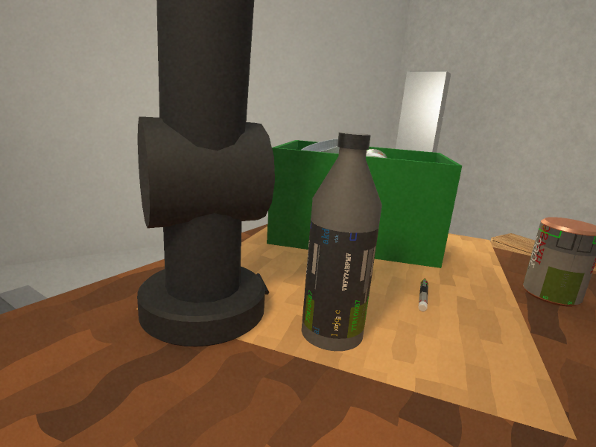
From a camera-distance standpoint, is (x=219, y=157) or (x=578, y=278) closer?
(x=219, y=157)

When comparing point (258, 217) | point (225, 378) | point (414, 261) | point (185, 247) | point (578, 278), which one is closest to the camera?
point (225, 378)

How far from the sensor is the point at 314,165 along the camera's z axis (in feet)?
1.97

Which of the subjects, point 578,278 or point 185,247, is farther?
point 578,278

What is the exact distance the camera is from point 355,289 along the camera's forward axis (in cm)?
35.9

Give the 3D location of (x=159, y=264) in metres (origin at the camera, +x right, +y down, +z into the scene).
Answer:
(-0.206, 0.061, 0.544)

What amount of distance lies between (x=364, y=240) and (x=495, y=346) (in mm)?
205

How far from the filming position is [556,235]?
49.4cm

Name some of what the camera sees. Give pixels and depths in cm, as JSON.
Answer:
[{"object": "pencil", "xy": [423, 296], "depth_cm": 48.6}, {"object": "can", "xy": [562, 261], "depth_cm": 49.4}, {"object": "bottle", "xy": [341, 249], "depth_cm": 34.4}]

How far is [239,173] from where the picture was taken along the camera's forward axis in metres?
0.35

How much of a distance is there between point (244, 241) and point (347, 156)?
14.27 inches

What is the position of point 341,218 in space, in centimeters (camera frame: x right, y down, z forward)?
(4.0, -0.4, 33.6)

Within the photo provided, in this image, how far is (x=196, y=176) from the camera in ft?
1.07

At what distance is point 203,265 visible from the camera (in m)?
0.37

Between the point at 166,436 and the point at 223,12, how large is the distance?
32.7 centimetres

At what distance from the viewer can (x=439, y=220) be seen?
587mm

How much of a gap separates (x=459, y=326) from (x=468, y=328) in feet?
0.04

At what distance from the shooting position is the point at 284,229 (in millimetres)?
644
